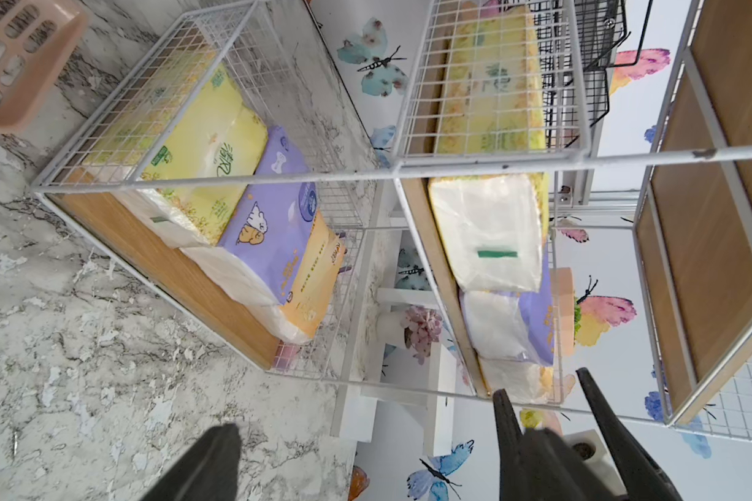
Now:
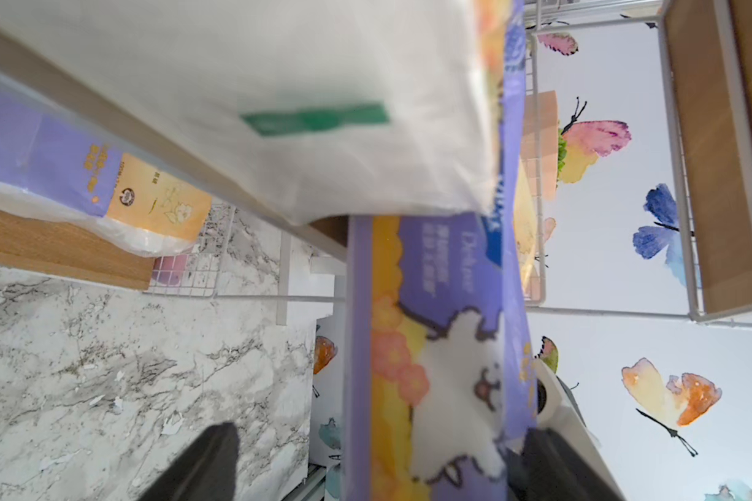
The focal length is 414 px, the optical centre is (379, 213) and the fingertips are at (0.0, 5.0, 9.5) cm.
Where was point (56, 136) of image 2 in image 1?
[279, 254]
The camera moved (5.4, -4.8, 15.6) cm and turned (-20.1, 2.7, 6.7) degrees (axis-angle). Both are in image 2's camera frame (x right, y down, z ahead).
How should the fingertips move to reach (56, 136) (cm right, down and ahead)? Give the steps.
Match in image 1: (279, 254)
Lens distortion: small
Without the rotation = (279, 254) rotated by (20.1, -2.7, -6.7) degrees = (252, 120)
Disparity in x = 252 - 56 = 196 px
Pixels from centre = 252 - 379 = -127 px
Depth = (focal length * move right - pixels from centre * move ahead) / disparity = (414 * 5.4 - (-127) * 15.6) / 196 = (2235.6 - (-1981.2)) / 196 = 4216.8 / 196 = 21.5 cm
Right of the camera ~ -16.8 cm
Down from the camera ~ -3.8 cm
Offset = (right, down, depth) - fingertips = (-16.8, -3.8, 21.5) - (0.0, 5.0, 9.5) = (-16.8, -8.8, 12.0) cm
Is that point where the fingertips would close? no
